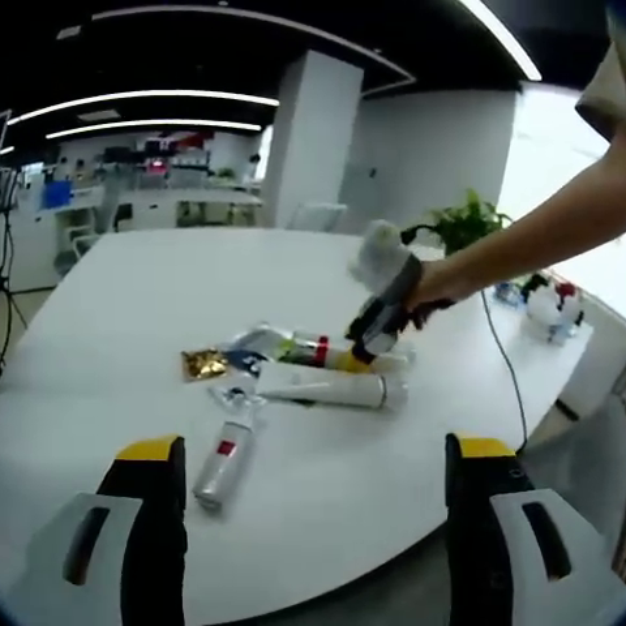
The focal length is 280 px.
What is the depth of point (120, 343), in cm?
34.7
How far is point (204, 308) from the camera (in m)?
0.481
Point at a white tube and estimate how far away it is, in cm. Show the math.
Pixel: (284, 381)
Edge pixels: (258, 378), (406, 394)
Size in the image = √((406 − 258)² + (394 − 378)²) = 149 px
Physical size ≈ 18.8 cm
Distance = focal length × physical size / size in the image = 280 × 18.8 / 149 = 35.3 cm
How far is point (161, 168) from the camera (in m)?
3.802
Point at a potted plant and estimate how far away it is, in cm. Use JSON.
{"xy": [464, 224], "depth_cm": 91.3}
